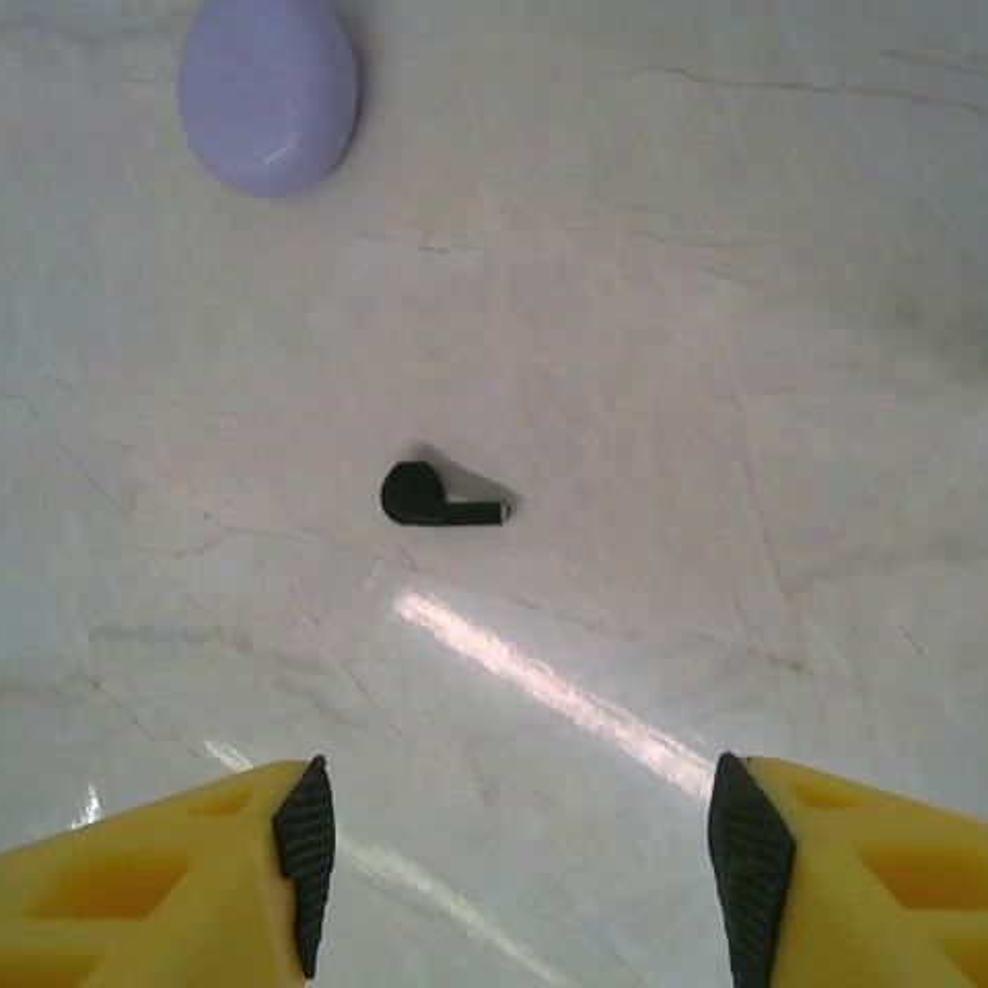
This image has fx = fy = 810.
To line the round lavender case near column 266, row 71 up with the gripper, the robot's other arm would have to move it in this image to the right.
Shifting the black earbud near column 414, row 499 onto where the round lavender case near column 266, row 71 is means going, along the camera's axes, 0.03 m left, 0.10 m up and 0.01 m back.
